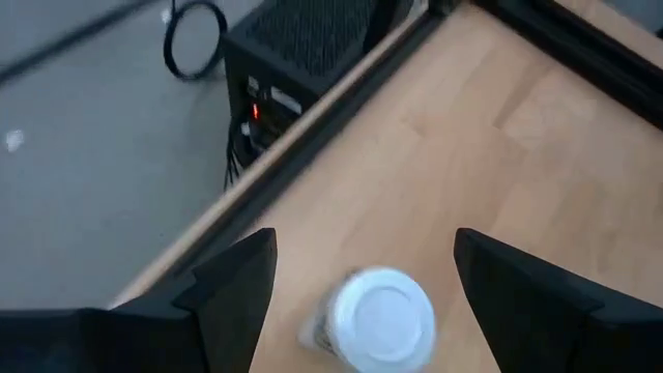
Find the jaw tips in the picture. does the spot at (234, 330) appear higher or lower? lower
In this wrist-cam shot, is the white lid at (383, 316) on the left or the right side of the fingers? right
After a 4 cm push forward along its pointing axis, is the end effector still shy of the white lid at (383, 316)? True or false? false
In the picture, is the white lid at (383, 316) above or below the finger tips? below
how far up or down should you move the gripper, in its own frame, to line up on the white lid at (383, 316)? down by 4.1 cm
